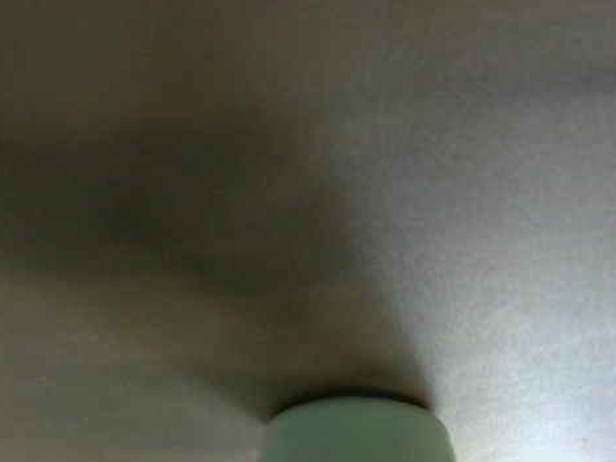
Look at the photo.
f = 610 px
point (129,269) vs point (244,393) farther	point (244,393)
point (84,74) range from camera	82 millimetres
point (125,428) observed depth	198 millimetres
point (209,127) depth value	90 millimetres
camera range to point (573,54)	79 millimetres
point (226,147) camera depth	93 millimetres
